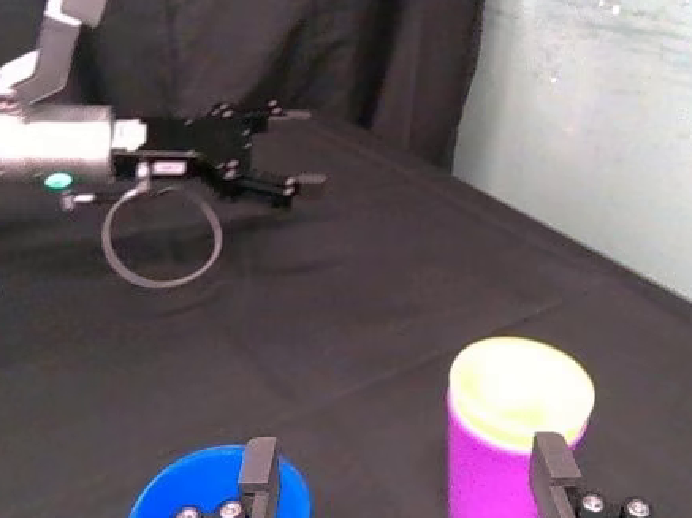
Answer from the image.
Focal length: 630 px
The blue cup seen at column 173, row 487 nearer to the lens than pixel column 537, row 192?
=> Yes.
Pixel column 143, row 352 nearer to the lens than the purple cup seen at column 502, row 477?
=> No.
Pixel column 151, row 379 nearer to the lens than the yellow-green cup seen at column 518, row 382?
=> No.
